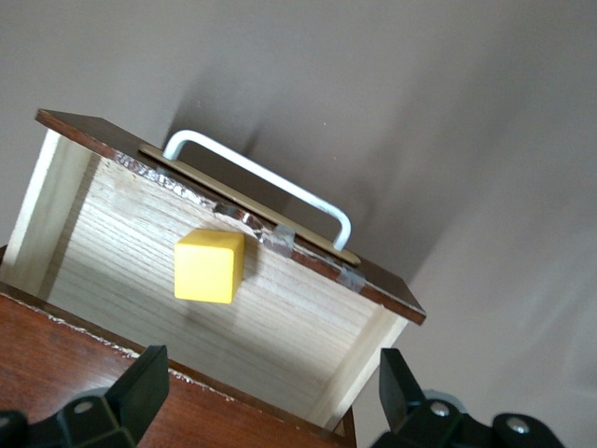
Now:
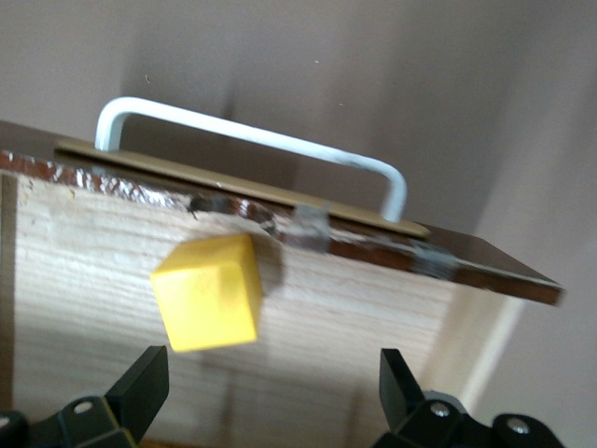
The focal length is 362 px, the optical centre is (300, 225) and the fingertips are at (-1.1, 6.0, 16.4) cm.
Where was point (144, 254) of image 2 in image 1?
[169, 229]
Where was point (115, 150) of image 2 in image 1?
[174, 160]
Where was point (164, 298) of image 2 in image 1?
[179, 261]
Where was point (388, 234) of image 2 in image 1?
[331, 257]
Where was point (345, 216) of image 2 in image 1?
[307, 238]
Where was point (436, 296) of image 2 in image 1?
[361, 310]
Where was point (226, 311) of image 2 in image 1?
[216, 281]
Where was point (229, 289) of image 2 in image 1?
[222, 267]
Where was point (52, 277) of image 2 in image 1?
[101, 229]
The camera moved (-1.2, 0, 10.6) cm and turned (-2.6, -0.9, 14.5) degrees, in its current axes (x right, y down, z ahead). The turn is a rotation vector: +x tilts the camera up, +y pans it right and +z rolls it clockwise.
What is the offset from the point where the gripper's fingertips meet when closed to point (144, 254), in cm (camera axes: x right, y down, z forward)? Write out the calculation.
Same point in image 1: (169, 229)
Lens distortion: small
Without the rotation = (169, 229) rotated by (2.6, 0.9, -14.5) degrees = (179, 245)
Shift in x = 179 - 144 = 35 px
Pixels from centre = 179 - 300 = -121 px
Depth = (focal length · move right - pixels from centre · move ahead) / shift = (362 · (-1.2) - (-121) · 10.6) / 35 = (-434.4 - (-1282.6)) / 35 = 848.2 / 35 = 24.2 cm
Right of the camera = (x - centre x) · depth / focal length = (144 - 300) · 24.2 / 362 = -10.4 cm
Down from the camera = (y - centre y) · depth / focal length = (254 - 225) · 24.2 / 362 = 1.9 cm
From the fingertips = (right, down, depth) - fingertips = (-10.4, 1.9, 24.2) - (-1.1, 6.0, 16.4) = (-9.3, -4.1, 7.8) cm
Between the fingers? no
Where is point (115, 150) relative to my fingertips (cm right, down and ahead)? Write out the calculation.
Same point in image 1: (174, 160)
Lens distortion: small
Without the rotation = (174, 160) rotated by (2.6, 0.9, -14.5) degrees = (165, 177)
Shift in x = 165 - 115 = 50 px
Pixels from centre = 165 - 300 = -135 px
Depth = (focal length · move right - pixels from centre · move ahead) / shift = (362 · (-1.2) - (-135) · 10.6) / 50 = (-434.4 - (-1431)) / 50 = 996.6 / 50 = 19.9 cm
Right of the camera = (x - centre x) · depth / focal length = (115 - 300) · 19.9 / 362 = -10.2 cm
Down from the camera = (y - centre y) · depth / focal length = (150 - 225) · 19.9 / 362 = -4.1 cm
From the fingertips = (right, down, depth) - fingertips = (-10.2, -4.1, 19.9) - (-1.1, 6.0, 16.4) = (-9.1, -10.1, 3.5) cm
Between the fingers? no
